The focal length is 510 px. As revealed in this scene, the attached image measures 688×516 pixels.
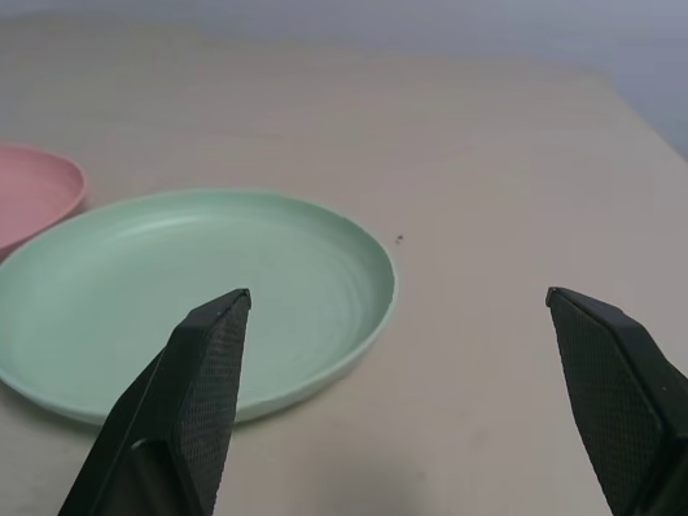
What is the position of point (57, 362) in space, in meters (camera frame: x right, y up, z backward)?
(-0.114, -0.042, -0.203)

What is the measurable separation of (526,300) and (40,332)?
8.85 inches

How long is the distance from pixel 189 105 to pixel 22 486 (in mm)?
423

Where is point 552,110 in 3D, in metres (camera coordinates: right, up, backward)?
(0.217, 0.153, -0.530)

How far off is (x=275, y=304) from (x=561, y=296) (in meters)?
0.151

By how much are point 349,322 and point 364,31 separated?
26.29 inches

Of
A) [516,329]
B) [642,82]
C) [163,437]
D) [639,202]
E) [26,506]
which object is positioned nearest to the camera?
[163,437]

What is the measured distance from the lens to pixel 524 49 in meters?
0.751

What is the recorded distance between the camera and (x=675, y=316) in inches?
9.80

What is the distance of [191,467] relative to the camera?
8.3cm

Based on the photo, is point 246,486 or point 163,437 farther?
point 246,486

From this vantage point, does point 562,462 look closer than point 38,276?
Yes

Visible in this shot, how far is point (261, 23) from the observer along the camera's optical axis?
81.4 cm

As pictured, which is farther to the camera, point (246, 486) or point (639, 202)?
point (639, 202)

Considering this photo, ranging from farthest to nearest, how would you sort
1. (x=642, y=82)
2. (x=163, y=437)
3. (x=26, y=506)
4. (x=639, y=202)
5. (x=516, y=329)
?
(x=642, y=82) > (x=639, y=202) > (x=516, y=329) > (x=26, y=506) > (x=163, y=437)

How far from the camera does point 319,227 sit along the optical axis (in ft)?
0.951

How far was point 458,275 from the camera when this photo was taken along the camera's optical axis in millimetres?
274

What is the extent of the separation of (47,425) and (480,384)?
164 millimetres

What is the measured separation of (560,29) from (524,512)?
0.748 meters

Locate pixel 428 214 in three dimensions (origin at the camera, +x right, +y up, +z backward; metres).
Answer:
(0.055, 0.028, -0.332)

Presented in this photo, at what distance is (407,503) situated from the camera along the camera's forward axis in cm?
16.1

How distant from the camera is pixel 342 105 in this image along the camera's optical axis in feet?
1.727

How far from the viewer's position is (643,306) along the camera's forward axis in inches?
10.04
